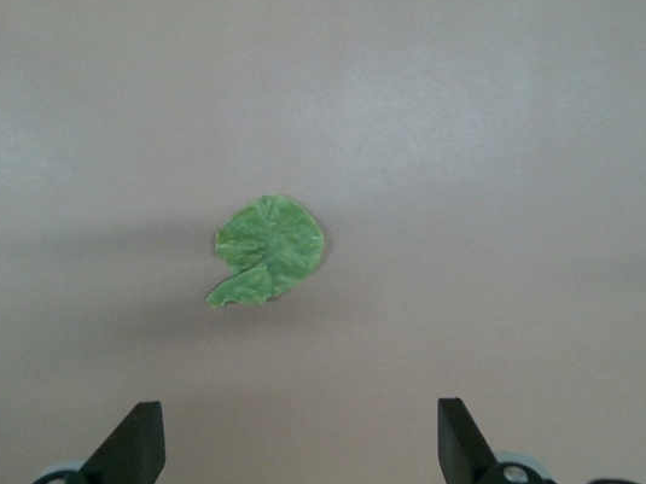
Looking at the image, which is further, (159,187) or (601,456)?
(601,456)

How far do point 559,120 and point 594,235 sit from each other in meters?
0.135

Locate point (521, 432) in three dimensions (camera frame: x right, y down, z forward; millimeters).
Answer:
(236, 227, 550)

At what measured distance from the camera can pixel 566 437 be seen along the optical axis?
0.551 m

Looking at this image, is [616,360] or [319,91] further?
[616,360]

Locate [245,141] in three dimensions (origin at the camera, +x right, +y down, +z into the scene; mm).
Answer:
(-82, -107, 501)

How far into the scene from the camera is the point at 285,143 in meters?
0.500

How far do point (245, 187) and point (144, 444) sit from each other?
39.2 cm

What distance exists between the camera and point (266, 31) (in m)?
0.482

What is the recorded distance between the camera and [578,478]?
0.559 meters

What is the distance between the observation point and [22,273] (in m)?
0.528

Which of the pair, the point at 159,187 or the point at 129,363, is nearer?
the point at 159,187

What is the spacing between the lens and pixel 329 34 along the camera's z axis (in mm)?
481

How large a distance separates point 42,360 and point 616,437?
2.238ft

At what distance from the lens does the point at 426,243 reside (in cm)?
51.5

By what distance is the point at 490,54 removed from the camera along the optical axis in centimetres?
48.2

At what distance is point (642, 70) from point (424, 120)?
0.237 metres

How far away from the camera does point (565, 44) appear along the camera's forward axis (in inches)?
18.83

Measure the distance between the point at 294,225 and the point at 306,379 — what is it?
181 mm

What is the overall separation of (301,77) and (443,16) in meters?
0.161

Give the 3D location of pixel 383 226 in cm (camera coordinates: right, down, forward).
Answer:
(6.6, -1.7, 51.3)
